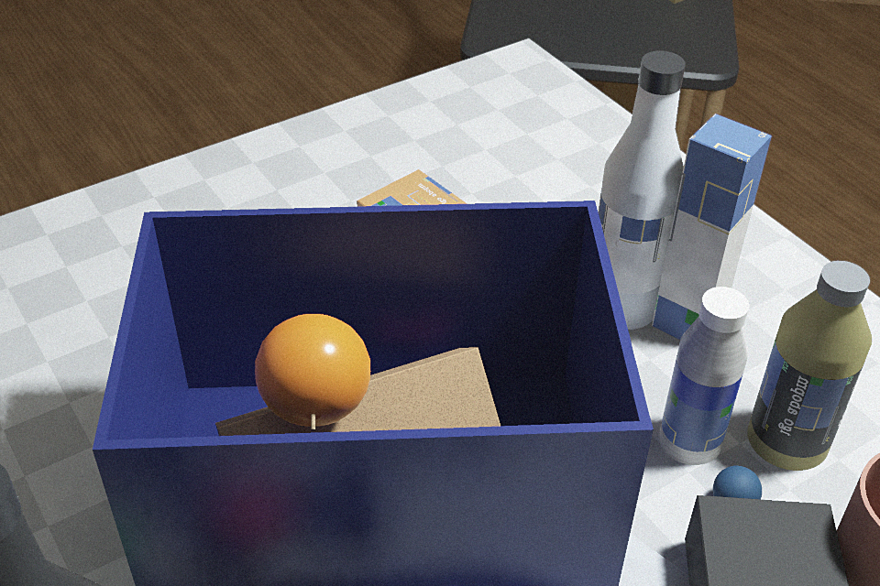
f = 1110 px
(1) what depth is the box @ (x=709, y=219) at
Report lengths in cm. Return JSON.
Solution: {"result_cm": 80.9}
(2) How much is the distance from the bottle @ (x=812, y=371) to the surface at (x=229, y=16) in cm? Return JSON.
Solution: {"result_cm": 226.7}
(3) What's the distance between the box @ (x=709, y=219) and the surface at (x=561, y=251) in cm? Return JSON.
Solution: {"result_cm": 12.0}
(4) Is the distance from the camera to the bottle @ (x=812, y=371) greater than the distance to the surface at (x=229, y=16)? Return JSON.
Solution: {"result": false}
(5) Compare the depth of the surface at (x=564, y=263) and the surface at (x=132, y=512). Which is farther? Return JSON.
Solution: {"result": "surface at (x=564, y=263)"}
(6) Judge whether the surface at (x=323, y=536) lies more than 100cm away from the camera. Return JSON.
Solution: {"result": false}
